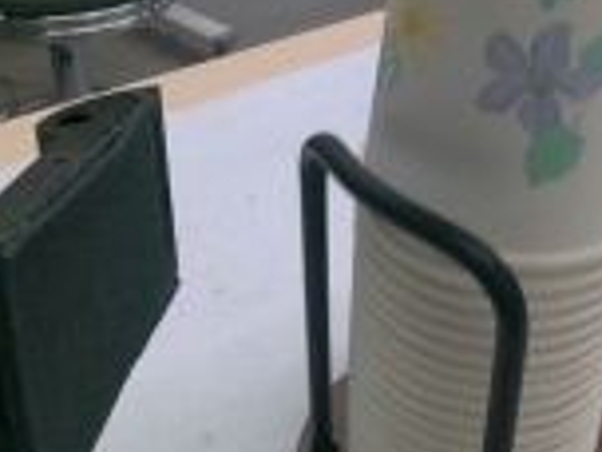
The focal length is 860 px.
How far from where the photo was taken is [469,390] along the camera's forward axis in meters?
0.202

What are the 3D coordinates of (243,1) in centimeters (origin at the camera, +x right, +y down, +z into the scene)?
(-14.2, -56.8, 217.1)

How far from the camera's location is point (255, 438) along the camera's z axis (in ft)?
0.950

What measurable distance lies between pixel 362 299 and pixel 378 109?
51 millimetres

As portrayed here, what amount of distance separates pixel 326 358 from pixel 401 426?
3.3 cm

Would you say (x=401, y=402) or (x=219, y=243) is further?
(x=219, y=243)

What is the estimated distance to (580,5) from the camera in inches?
5.85

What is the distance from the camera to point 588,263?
0.181 m

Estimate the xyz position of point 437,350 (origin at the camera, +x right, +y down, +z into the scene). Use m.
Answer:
(0.032, 0.028, 0.199)

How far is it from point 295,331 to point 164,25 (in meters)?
1.732

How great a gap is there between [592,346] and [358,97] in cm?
29.1

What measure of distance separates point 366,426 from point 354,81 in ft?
0.934

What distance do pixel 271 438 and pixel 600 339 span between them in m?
0.126

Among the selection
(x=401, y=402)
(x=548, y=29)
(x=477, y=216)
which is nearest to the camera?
(x=548, y=29)

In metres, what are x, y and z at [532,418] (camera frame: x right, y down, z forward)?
(0.056, 0.046, 0.206)

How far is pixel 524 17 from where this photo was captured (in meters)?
0.151

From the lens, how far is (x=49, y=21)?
1109mm

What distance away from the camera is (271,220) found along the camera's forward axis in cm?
38.3

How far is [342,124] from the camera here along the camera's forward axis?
0.447m

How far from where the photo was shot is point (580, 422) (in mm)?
216

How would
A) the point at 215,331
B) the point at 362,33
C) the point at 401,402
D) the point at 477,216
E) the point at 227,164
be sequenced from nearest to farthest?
the point at 477,216, the point at 401,402, the point at 215,331, the point at 227,164, the point at 362,33

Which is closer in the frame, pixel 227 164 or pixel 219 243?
pixel 219 243

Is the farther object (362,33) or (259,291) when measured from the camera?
(362,33)
